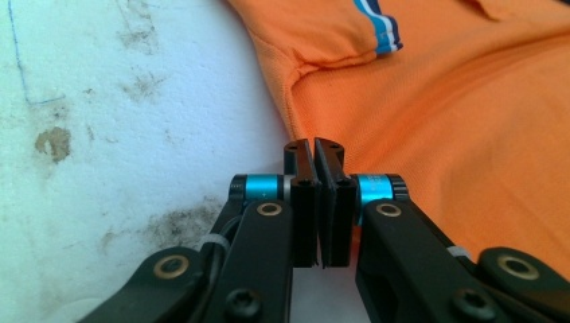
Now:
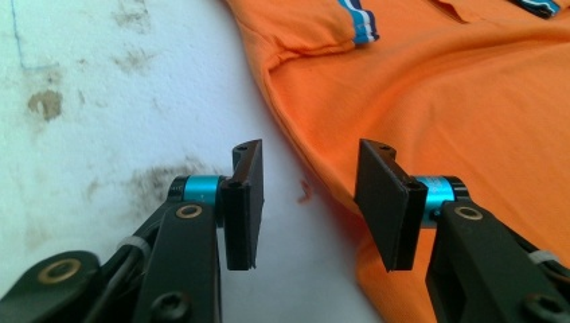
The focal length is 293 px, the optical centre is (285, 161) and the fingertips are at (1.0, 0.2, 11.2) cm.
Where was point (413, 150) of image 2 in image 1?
[440, 178]
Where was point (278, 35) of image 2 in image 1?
[296, 47]
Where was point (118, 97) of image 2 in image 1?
[129, 130]
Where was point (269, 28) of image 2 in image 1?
[286, 40]
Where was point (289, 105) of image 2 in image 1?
[309, 127]
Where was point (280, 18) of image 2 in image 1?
[296, 28]
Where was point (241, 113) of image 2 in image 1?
[258, 141]
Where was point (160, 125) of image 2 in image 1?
[175, 161]
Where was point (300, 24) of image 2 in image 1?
[318, 35]
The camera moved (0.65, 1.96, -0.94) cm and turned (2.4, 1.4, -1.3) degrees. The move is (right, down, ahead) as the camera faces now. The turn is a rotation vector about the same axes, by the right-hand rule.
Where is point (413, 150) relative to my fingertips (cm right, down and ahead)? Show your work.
In image 1: (440, 178)
Lens distortion: small
Corrected for the turn = (440, 178) rotated by (-2.4, -1.4, 1.3) degrees = (431, 193)
Parallax in y = 193 - 150 = 43 px
Pixels from centre = 193 - 161 = 32 px
Depth = (focal length × move down - pixels from centre × move ahead) / parallax = (293 × 1.96 - 32 × (-0.94)) / 43 = (574.28 - (-30.08)) / 43 = 604.36 / 43 = 14.1 cm
Right of the camera = (x - centre x) × depth / focal length = (413 - 285) × 14.1 / 293 = 6.2 cm
Down from the camera = (y - centre y) × depth / focal length = (150 - 161) × 14.1 / 293 = -0.5 cm
Offset = (right, down, depth) - fingertips = (6.2, -0.5, 14.1) - (1.0, 0.2, 11.2) = (5.2, -0.7, 2.9) cm
Would closing now pinch that exact spot? no
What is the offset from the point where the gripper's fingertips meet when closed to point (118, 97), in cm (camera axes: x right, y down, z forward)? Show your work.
In image 1: (129, 130)
Lens distortion: small
Corrected for the turn = (129, 130) rotated by (-2.4, -1.4, 1.3) degrees = (121, 138)
Parallax in y = 138 - 97 = 41 px
Pixels from centre = 138 - 161 = -23 px
Depth = (focal length × move down - pixels from centre × move ahead) / parallax = (293 × 1.96 - (-23) × (-0.94)) / 41 = (574.28 - 21.62) / 41 = 552.66 / 41 = 13.5 cm
Right of the camera = (x - centre x) × depth / focal length = (118 - 285) × 13.5 / 293 = -7.7 cm
Down from the camera = (y - centre y) × depth / focal length = (97 - 161) × 13.5 / 293 = -2.9 cm
Offset = (right, down, depth) - fingertips = (-7.7, -2.9, 13.5) - (1.0, 0.2, 11.2) = (-8.7, -3.1, 2.3) cm
Would closing now pinch that exact spot? no
